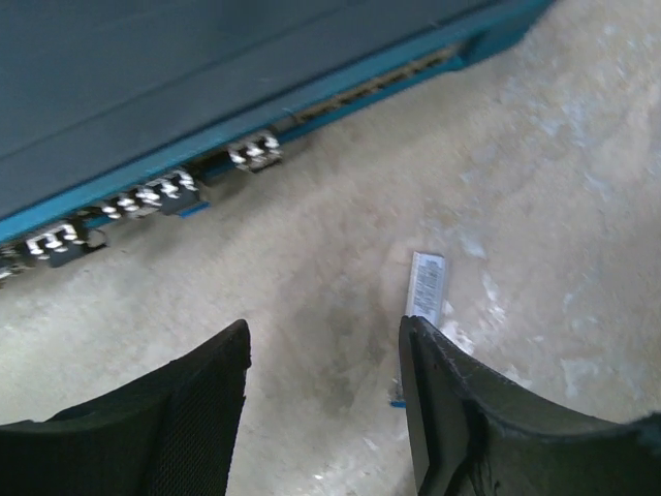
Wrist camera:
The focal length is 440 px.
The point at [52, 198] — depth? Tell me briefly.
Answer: Roughly 133 millimeters from the viewpoint.
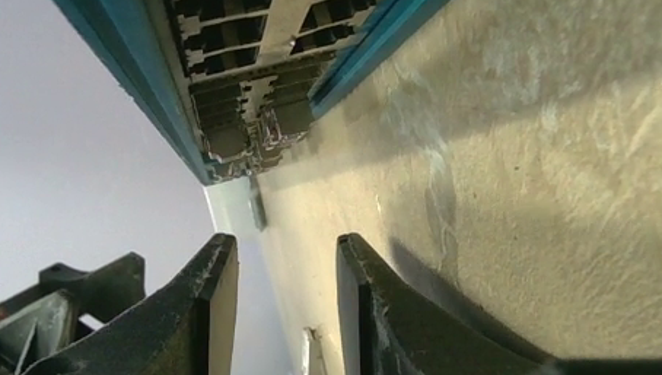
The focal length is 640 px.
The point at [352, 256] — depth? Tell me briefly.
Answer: Roughly 126 millimeters from the viewpoint.
